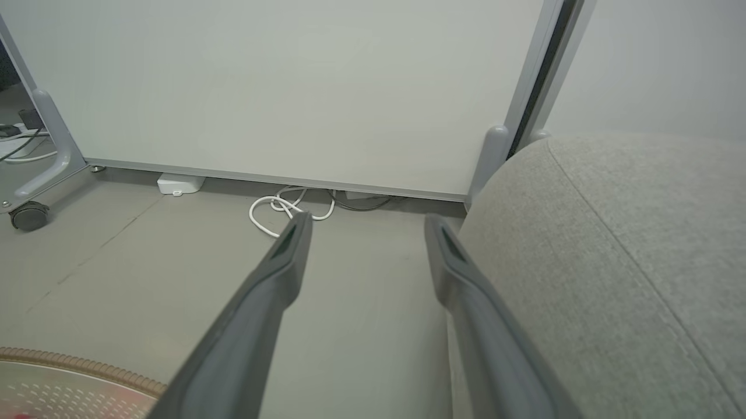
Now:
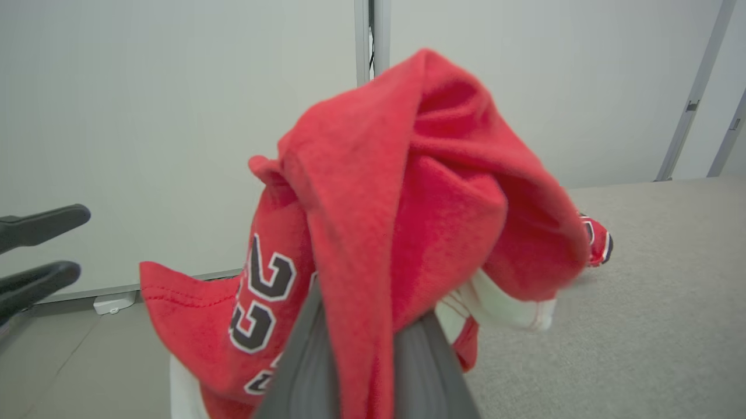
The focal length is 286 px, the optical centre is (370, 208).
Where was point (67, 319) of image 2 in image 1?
[131, 190]
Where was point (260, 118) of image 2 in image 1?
out of view
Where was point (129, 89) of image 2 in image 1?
out of view
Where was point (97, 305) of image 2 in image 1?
[161, 182]
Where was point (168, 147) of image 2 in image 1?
out of view
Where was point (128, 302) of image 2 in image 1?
[193, 188]
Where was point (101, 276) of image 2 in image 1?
[166, 151]
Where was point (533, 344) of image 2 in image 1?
out of view
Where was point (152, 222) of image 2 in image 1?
[225, 94]
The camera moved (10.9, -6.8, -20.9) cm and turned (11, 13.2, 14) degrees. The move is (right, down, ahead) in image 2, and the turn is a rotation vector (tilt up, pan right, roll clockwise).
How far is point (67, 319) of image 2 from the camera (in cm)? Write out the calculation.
Match in image 1: (131, 190)
Lens distortion: too large to triangulate
Depth by eye ≈ 74.3 cm
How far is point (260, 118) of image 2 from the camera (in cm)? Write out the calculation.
Match in image 1: out of view, so can't triangulate
Depth by eye ≈ 65.0 cm
